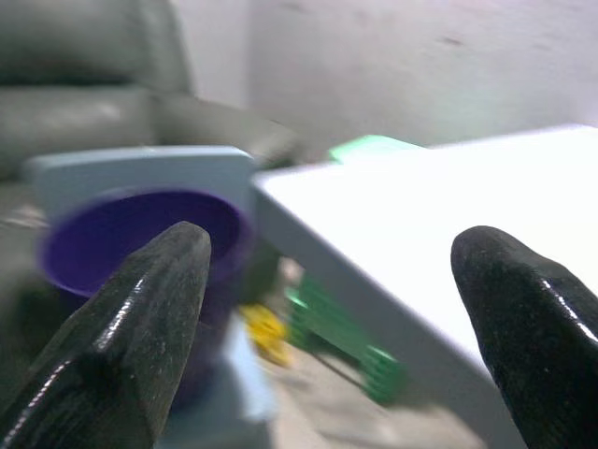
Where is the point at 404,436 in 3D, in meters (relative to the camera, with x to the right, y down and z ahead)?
(0.244, 0.502, 0.870)

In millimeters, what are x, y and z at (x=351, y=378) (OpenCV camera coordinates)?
(141, 421, 1000)

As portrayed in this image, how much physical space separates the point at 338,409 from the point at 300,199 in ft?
2.46

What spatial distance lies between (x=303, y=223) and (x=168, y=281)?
0.805ft

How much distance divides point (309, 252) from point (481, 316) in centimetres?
23.0

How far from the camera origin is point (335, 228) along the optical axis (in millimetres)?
309

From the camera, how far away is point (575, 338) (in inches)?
2.37

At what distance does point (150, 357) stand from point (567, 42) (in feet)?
3.40

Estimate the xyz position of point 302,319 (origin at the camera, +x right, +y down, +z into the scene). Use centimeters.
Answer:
(1.0, 27.8, 105.0)

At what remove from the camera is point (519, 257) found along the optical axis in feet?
0.25

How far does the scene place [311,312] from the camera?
1018 mm

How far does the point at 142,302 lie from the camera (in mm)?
64

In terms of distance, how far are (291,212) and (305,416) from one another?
2.413ft

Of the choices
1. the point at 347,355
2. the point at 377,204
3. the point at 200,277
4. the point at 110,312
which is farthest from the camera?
the point at 347,355

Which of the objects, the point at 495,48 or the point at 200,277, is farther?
the point at 495,48

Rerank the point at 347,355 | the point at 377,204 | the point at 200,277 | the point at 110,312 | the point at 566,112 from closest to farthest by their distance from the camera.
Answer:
the point at 110,312 < the point at 200,277 < the point at 377,204 < the point at 566,112 < the point at 347,355

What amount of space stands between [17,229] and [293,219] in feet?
2.52

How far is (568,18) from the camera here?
2.630 feet

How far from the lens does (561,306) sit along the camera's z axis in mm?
64

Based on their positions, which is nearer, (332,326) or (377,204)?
(377,204)

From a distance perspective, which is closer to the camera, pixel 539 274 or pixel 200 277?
pixel 539 274

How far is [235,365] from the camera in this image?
29.78 inches

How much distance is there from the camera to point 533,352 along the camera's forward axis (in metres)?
0.07
